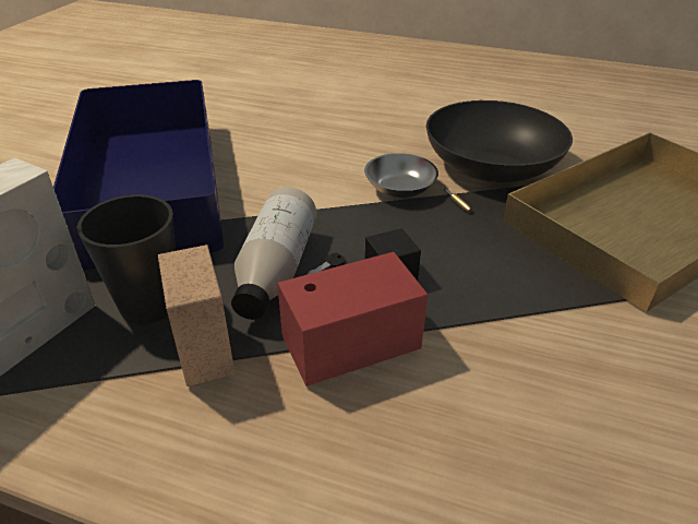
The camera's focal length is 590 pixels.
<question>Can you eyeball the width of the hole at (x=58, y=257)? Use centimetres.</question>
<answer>~2.3 centimeters</answer>
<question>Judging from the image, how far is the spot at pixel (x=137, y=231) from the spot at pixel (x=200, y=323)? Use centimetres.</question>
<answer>~14.3 centimeters</answer>
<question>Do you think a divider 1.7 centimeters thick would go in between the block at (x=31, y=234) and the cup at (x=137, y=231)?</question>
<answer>no</answer>
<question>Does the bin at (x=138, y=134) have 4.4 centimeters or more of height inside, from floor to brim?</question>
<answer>yes</answer>
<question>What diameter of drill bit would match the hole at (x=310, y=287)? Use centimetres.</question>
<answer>~1.0 centimeters</answer>
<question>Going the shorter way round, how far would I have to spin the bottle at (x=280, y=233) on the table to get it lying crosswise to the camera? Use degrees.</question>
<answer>~80°</answer>
